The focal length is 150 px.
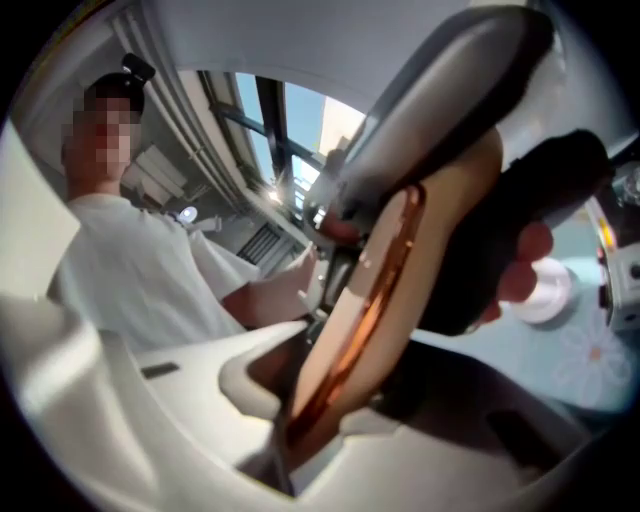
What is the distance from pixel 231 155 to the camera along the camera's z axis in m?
3.02

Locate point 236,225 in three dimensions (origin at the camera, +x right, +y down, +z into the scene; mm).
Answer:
(-3161, -1025, 5158)

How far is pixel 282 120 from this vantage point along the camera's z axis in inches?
52.00

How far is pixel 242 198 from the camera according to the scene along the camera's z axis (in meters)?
4.68

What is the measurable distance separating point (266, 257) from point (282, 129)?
170.91 inches

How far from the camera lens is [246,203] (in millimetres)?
4977

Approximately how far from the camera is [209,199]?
170.41 inches

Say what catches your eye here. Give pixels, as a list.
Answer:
- handle [360,319]

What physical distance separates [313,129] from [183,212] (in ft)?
14.71

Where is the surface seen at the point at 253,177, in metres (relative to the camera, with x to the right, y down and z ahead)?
(-1.719, -1.919, 3.415)

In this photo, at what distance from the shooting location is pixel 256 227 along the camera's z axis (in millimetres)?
5239

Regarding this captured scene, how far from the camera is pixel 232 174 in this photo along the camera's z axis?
3.47 meters

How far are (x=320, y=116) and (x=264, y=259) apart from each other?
479.7 centimetres

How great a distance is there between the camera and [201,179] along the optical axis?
11.498ft
